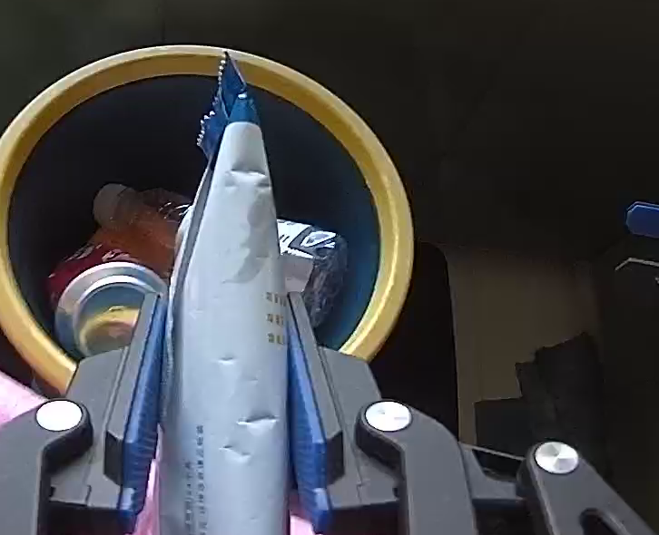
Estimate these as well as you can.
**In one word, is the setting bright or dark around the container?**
Dark

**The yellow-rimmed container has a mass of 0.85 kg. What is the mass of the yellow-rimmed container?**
The yellow-rimmed container has a mass of 0.85 kg.

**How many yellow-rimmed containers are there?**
There is one yellow-rimmed container.

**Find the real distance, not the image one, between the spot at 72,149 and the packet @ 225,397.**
10.6in

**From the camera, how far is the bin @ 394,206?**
12.2in

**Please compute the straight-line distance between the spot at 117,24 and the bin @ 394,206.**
16.9in

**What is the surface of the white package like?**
dented and creased

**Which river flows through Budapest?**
The Danube

